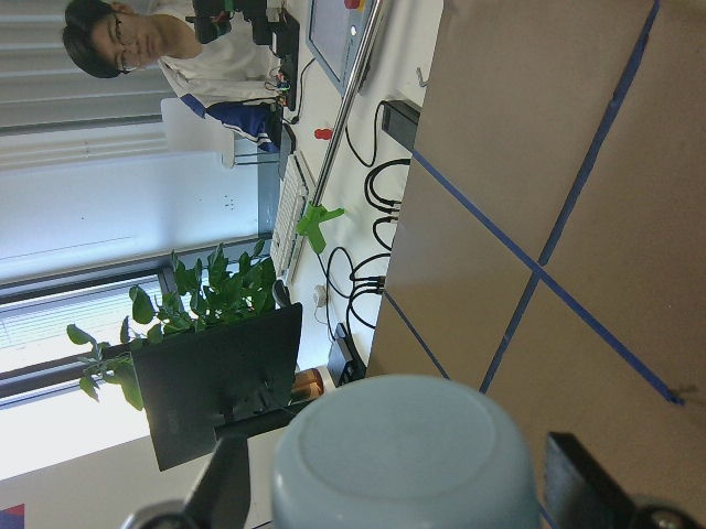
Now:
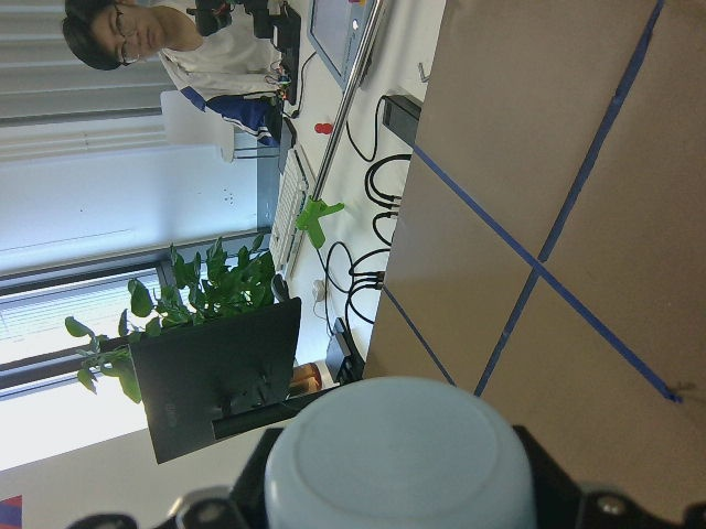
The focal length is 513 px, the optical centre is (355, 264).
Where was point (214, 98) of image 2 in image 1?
[214, 105]
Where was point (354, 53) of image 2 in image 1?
[353, 59]
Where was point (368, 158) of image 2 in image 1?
[368, 163]
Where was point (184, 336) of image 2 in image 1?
[186, 343]
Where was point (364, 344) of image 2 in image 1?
[366, 349]
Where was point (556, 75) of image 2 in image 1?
[554, 79]
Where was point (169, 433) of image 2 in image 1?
[171, 440]
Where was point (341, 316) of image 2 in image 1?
[342, 321]
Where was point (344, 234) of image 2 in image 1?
[345, 239]
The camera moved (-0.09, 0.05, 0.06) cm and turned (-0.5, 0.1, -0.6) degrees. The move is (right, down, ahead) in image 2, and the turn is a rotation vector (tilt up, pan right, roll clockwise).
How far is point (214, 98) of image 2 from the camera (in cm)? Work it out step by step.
Match in image 1: (214, 105)
Lens distortion: small
With the camera's turn undone = (214, 105) rotated by (0.5, -0.1, 0.6) degrees = (214, 99)
Shift in y = 99 - 98 = 1 px, too small to triangulate
Depth by eye: about 156.3 cm
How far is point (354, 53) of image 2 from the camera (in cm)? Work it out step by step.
Match in image 1: (353, 59)
Lens distortion: small
With the camera's turn undone = (353, 59) rotated by (0.5, -0.1, 0.6) degrees = (354, 54)
Shift in y = 54 - 53 = 1 px, too small to triangulate
Depth by eye: about 82.7 cm
